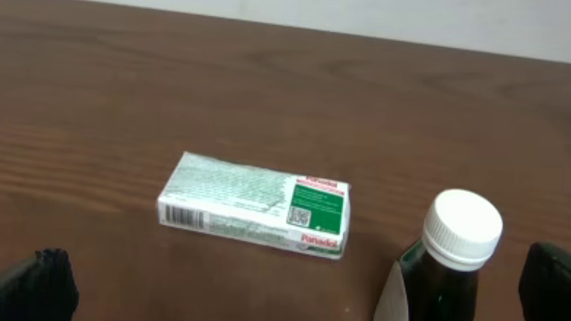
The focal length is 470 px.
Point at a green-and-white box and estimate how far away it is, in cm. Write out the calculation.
Location: (259, 205)
Edge pixels: (165, 187), (347, 222)
Size in the image = √((347 − 165)² + (222 − 187)²) = 185 px
Real size ≈ 12.1 cm
Depth = focal length × real size / size in the image = 470 × 12.1 / 185 = 30.7 cm
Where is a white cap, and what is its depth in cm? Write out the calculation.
Location: (462, 231)
Edge pixels: (444, 265), (479, 195)
Size in the image = √((479 − 444)² + (265 − 195)²) = 78 px
Real size ≈ 3.4 cm
Depth = focal length × real size / size in the image = 470 × 3.4 / 78 = 20.5 cm
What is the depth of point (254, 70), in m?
0.515
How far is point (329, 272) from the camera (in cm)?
29.9
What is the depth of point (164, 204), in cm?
30.5
